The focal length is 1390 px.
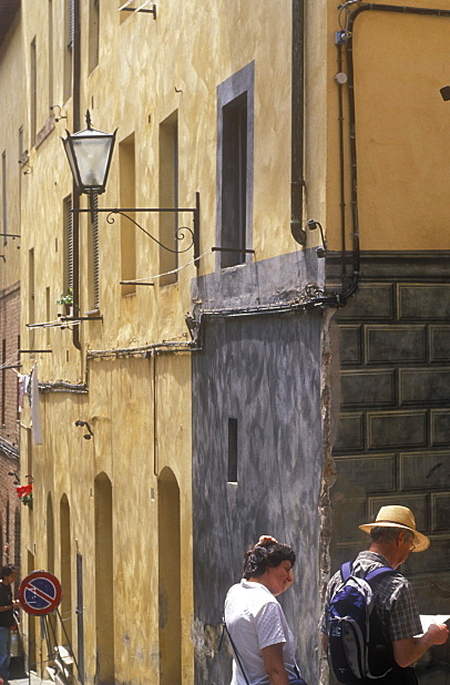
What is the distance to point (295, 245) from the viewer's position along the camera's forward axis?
33.4 ft

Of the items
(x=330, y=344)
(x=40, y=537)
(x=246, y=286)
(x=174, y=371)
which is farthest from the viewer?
(x=40, y=537)

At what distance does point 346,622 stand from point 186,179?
7952 mm

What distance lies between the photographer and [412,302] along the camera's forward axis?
983cm

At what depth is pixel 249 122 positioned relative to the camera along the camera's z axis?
11276mm

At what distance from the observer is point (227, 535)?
11.9 metres

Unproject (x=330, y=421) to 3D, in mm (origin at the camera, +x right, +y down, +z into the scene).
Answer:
(731, 548, 9618)

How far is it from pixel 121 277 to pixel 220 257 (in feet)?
13.9

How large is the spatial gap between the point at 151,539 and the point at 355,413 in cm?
553

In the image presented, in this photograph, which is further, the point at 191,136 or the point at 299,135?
the point at 191,136

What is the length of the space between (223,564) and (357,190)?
12.7 ft

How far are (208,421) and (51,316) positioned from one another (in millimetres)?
10167

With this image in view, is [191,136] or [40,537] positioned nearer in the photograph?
[191,136]

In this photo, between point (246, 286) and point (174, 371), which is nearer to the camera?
point (246, 286)

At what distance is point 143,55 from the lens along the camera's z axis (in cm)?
1523

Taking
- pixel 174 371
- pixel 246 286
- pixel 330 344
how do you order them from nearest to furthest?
pixel 330 344, pixel 246 286, pixel 174 371

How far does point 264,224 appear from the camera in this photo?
11.0m

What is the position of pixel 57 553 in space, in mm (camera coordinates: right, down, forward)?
(-2590, 3256, 21244)

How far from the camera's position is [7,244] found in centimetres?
2983

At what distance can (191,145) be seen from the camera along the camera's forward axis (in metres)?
13.2

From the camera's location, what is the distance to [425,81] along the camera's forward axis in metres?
9.95

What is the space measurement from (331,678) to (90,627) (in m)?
8.83

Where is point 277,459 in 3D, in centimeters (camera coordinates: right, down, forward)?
(40, 89, 1054)
